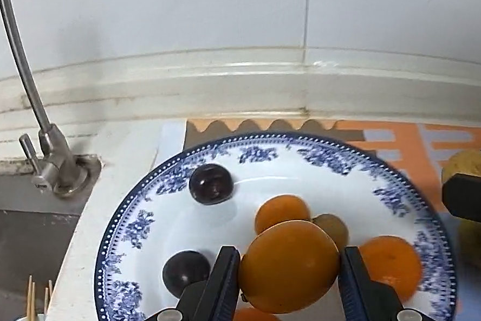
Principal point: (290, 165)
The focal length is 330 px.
xyz of the dark plum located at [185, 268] relative to the camera, in cm, axes x right, y down, z forward.
(-5.4, 5.1, 16.3)
